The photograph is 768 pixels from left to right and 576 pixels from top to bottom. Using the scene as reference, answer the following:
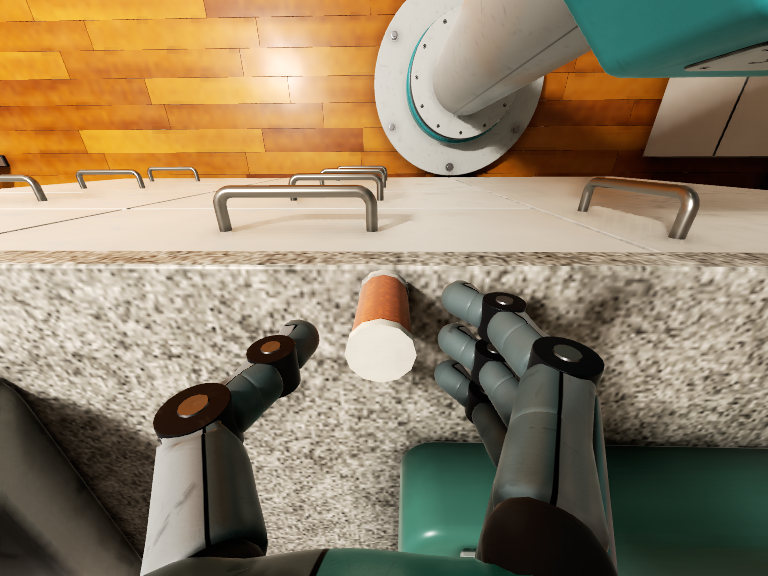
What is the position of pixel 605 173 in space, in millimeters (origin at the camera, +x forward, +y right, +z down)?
(932, 734, -380)

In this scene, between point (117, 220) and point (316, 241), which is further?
point (117, 220)

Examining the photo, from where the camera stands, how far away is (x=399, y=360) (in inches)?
4.33

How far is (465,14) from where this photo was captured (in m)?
0.399

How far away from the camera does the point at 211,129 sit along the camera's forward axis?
0.907m

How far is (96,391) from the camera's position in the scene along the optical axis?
7.82 inches

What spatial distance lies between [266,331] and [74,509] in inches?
9.85

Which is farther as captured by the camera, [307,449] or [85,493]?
[85,493]

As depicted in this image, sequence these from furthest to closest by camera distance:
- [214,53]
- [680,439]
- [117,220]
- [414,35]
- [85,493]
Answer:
1. [214,53]
2. [414,35]
3. [117,220]
4. [85,493]
5. [680,439]

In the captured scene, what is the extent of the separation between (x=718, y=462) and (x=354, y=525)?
0.285 m

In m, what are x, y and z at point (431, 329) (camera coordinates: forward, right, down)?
(0.170, 0.029, 0.025)

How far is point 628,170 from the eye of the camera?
3.041 feet

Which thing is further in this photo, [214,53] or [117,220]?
[214,53]

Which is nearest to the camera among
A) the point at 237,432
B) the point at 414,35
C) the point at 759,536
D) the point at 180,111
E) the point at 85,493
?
the point at 237,432

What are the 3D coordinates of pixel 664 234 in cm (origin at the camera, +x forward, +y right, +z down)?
(23.0, 22.9, -4.4)

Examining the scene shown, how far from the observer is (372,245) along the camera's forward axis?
20.6 cm

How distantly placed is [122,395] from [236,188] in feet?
0.569

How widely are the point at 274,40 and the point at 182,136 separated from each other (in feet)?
1.379

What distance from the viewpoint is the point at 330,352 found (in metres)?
0.179

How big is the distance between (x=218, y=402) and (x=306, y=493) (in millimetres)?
224

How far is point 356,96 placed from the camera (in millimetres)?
860

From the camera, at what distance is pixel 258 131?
906 mm

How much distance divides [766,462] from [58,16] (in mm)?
1599
